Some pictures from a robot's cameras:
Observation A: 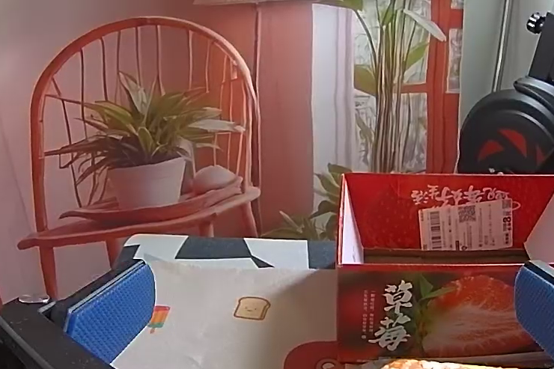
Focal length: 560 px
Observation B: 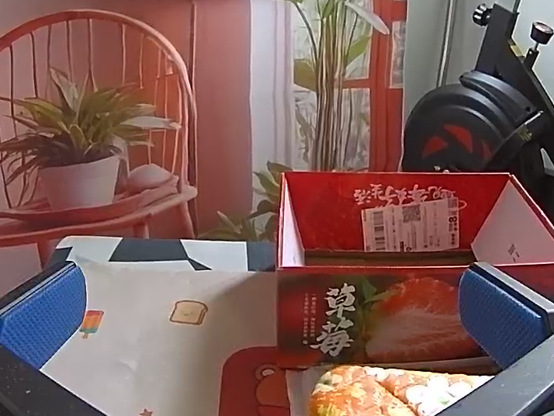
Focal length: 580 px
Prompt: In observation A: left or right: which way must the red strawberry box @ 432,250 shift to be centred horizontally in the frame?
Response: Left

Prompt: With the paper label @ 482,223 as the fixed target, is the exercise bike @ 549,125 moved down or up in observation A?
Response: Down

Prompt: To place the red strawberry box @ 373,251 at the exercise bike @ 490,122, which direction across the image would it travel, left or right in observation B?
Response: Right

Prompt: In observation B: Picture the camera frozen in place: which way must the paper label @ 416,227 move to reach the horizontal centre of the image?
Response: Left

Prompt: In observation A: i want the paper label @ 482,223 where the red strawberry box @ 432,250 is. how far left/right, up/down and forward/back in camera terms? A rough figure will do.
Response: 68 millimetres left, 39 millimetres down, 15 millimetres forward

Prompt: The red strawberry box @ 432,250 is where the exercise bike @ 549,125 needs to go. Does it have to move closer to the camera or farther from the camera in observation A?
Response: Closer

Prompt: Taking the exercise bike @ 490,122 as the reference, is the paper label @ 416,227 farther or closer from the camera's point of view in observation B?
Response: Closer

